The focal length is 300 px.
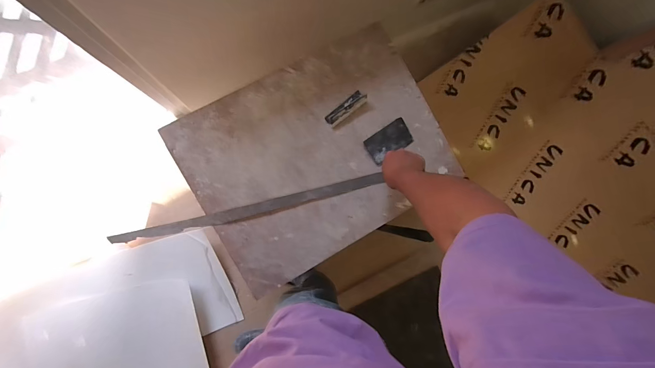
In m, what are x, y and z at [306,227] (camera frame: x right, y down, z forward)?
(-0.050, 0.103, 0.707)

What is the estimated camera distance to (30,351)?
1.075 meters

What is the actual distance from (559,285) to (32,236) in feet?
6.257

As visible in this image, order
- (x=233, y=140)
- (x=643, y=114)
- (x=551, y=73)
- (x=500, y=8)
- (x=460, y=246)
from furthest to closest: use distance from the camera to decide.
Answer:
(x=500, y=8), (x=551, y=73), (x=643, y=114), (x=233, y=140), (x=460, y=246)

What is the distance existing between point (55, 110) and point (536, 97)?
213.4cm

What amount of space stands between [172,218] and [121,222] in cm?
66.6

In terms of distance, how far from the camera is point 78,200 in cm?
149.9

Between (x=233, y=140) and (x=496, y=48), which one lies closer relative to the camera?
(x=233, y=140)

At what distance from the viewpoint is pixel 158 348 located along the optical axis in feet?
4.049

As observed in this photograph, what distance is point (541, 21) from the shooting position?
1184 millimetres

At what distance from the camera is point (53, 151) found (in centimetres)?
138.5

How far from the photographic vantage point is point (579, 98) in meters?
1.197

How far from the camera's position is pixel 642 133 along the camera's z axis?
107.3 cm

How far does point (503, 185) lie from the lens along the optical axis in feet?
4.615

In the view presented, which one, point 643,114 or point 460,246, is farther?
point 643,114

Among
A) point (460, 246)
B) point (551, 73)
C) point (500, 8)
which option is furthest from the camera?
point (500, 8)

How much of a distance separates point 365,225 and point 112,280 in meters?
1.083

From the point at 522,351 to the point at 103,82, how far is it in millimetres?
1851

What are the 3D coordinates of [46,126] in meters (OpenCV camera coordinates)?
(-1.274, -0.261, 1.343)

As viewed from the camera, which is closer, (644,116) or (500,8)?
(644,116)

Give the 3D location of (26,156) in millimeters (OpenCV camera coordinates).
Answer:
(-1326, -121, 1302)

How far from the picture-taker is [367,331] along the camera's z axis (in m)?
0.455

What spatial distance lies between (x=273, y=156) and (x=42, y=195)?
53.84 inches
